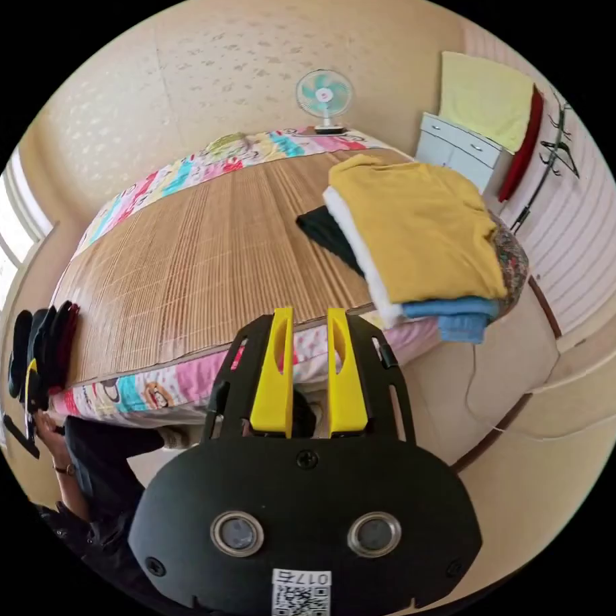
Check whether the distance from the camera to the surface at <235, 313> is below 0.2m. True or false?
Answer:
False
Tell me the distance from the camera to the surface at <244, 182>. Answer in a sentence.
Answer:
Seen from the camera, the surface at <244, 182> lies at a depth of 0.69m.
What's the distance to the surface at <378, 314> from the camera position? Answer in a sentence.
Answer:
The distance between the camera and the surface at <378, 314> comes out to 0.34m.
